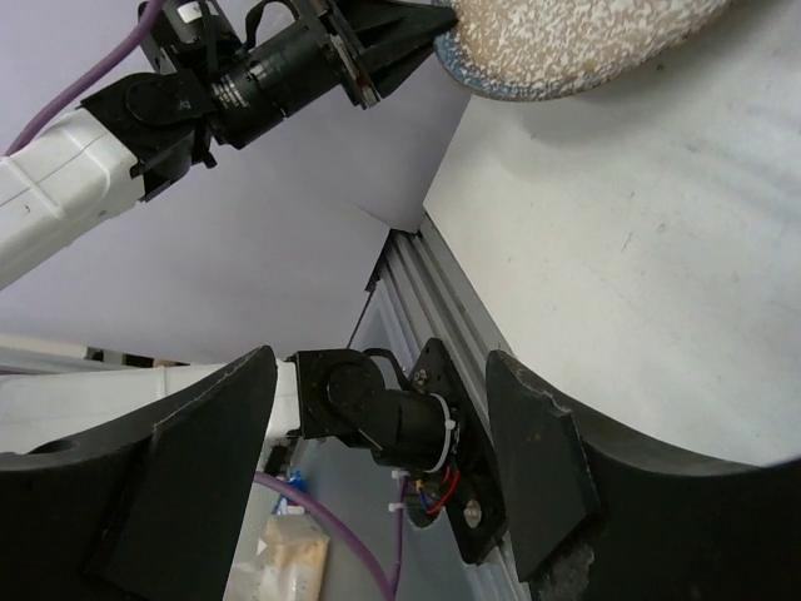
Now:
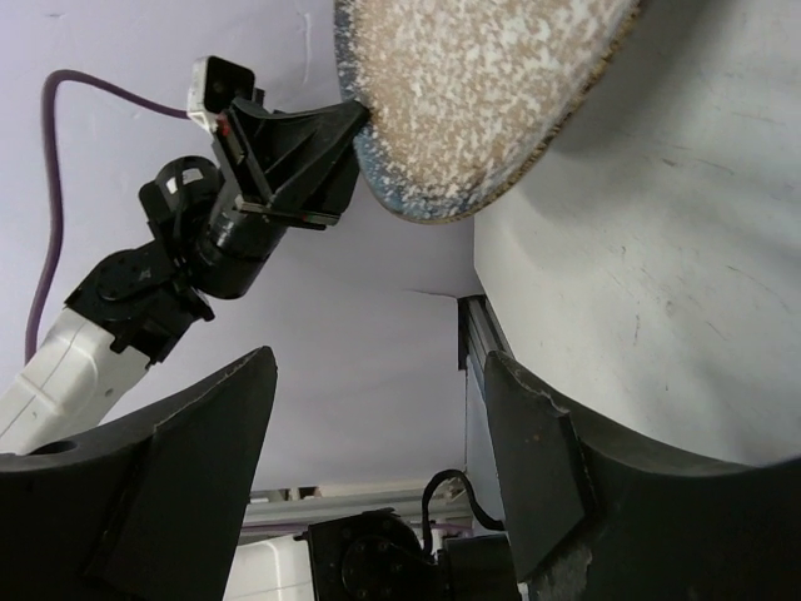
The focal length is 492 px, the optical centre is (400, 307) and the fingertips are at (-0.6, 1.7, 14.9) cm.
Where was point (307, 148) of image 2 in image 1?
[395, 27]
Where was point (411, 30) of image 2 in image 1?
out of view
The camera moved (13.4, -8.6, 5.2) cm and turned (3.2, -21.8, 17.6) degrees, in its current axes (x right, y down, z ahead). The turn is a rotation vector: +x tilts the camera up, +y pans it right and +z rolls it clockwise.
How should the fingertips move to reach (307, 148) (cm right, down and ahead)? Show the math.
In image 1: (395, 27)
Lens distortion: small
With the camera's turn undone = (395, 27) rotated by (-3.2, 21.8, -17.6) degrees = (500, 39)
Shift in x = 500 - 307 = 193 px
Pixels from centre = 500 - 400 = 100 px
Depth = (focal length * move right - pixels from centre * move ahead) / shift = (492 * 13.4 - 100 * 5.2) / 193 = (6592.8 - 520) / 193 = 6072.8 / 193 = 31.5 cm
Right of the camera = (x - centre x) * depth / focal length = (307 - 400) * 31.5 / 492 = -6.0 cm
Down from the camera = (y - centre y) * depth / focal length = (148 - 307) * 31.5 / 492 = -10.2 cm
From the fingertips = (right, down, depth) - fingertips = (-6.0, -10.2, 31.5) - (-0.6, 1.7, 14.9) = (-5.4, -11.9, 16.6) cm
Would closing now pinch that exact spot? no
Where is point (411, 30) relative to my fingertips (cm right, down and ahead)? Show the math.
In image 1: out of view, so can't triangulate
Estimated depth ≈ 24.5 cm
Right of the camera ≈ 0.5 cm
Down from the camera ≈ -14.0 cm
From the fingertips = (right, down, depth) - fingertips = (0.5, -14.0, 24.5) - (-0.6, 1.7, 14.9) = (1.1, -15.7, 9.6) cm
Would closing now pinch that exact spot? no
